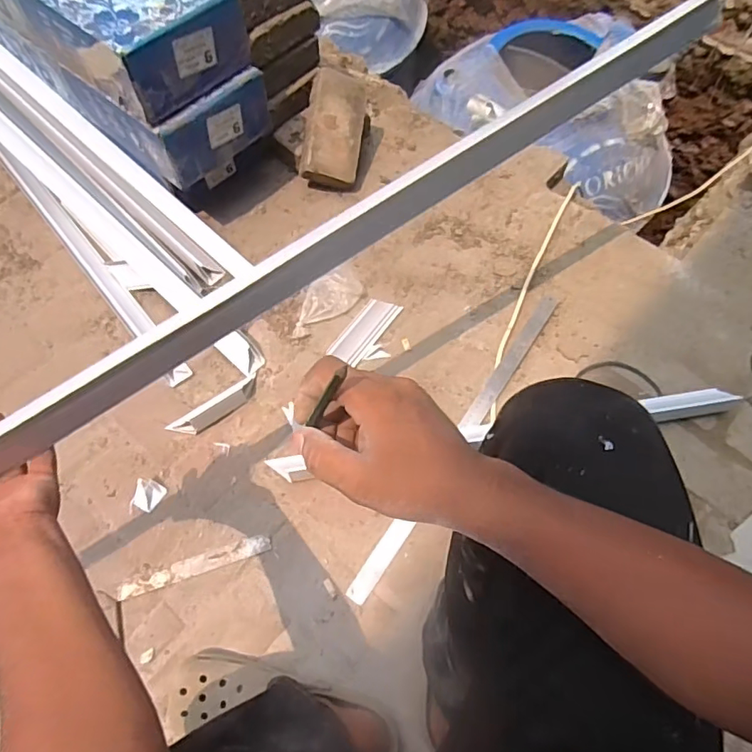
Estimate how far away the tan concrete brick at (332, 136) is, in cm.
105.2
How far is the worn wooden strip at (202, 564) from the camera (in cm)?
75.4
